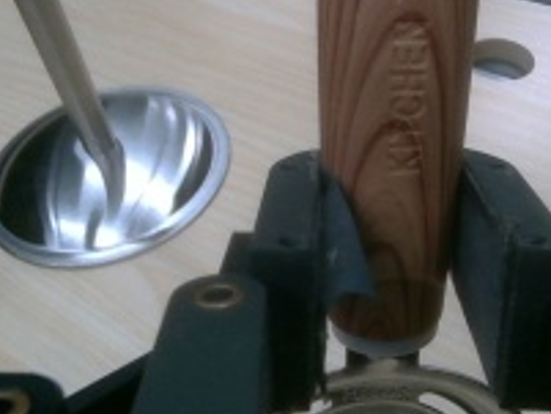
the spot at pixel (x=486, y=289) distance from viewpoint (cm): 8.2
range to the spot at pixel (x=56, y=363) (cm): 29.9
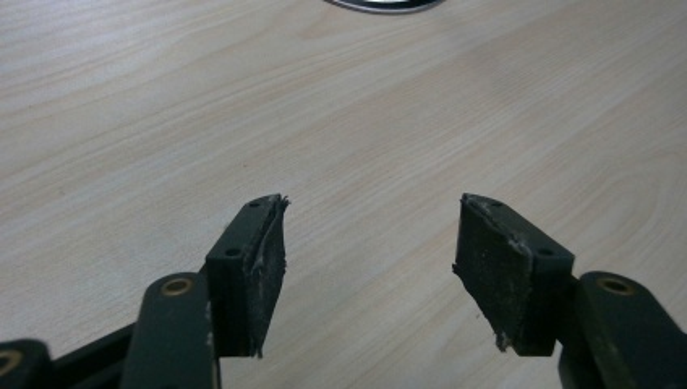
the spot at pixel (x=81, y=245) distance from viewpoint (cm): 13.6
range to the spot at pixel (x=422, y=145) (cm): 18.7
